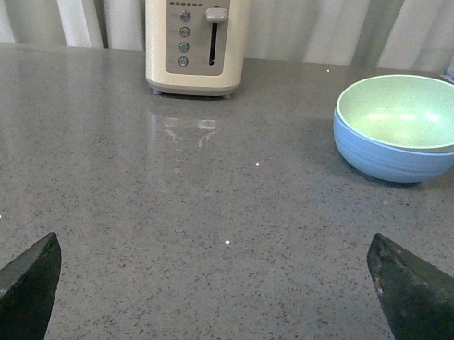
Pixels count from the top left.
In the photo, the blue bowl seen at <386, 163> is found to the right of the gripper.
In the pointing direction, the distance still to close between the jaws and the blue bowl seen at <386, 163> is 251 millimetres.
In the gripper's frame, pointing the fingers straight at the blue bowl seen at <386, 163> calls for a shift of 208 millimetres to the right and 113 millimetres down.
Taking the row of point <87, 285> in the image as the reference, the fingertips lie above it.
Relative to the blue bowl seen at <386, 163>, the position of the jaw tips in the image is lower.
